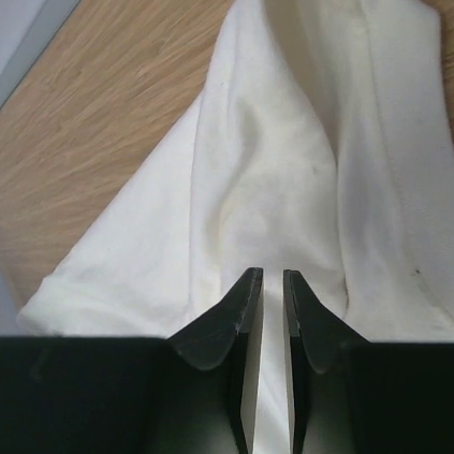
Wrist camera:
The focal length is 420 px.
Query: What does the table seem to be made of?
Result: It seems to be made of wood or a wood-look material.
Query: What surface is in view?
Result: A brown wood-grain tabletop
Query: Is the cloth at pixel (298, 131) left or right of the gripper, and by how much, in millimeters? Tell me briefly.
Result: 10 mm to the right, more or less.
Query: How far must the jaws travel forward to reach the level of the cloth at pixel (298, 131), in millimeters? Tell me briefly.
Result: Approx. 39 mm.
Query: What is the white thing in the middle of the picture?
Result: It is a crumpled white cloth.
